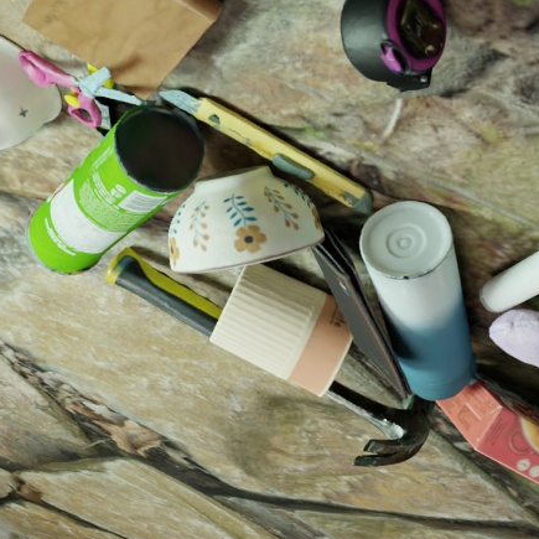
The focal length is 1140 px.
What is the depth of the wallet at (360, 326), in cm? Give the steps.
Edges: (325, 230), (406, 407)
Actual size across the line of sight ≈ 14.7 cm
Apparent size = √((406 - 325)² + (407 - 230)²) = 195 px
Distance from the camera = focal length × actual size / apparent size = 1140 × 14.7 / 195 = 85.9 cm
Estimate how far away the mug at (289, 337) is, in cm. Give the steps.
Edges: (228, 298), (346, 355)
Actual size across the line of sight ≈ 11.3 cm
Apparent size = √((346 - 228)² + (355 - 298)²) = 131 px
Distance from the camera = focal length × actual size / apparent size = 1140 × 11.3 / 131 = 98.3 cm
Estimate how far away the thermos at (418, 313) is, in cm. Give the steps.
Edges: (391, 204), (458, 393)
Actual size across the line of sight ≈ 15.2 cm
Apparent size = √((458 - 391)² + (393 - 204)²) = 201 px
Distance from the camera = focal length × actual size / apparent size = 1140 × 15.2 / 201 = 86.2 cm
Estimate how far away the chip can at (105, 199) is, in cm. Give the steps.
Edges: (33, 252), (194, 120)
Actual size across the line of sight ≈ 16.2 cm
Apparent size = √((194 - 33)² + (252 - 120)²) = 208 px
Distance from the camera = focal length × actual size / apparent size = 1140 × 16.2 / 208 = 88.8 cm
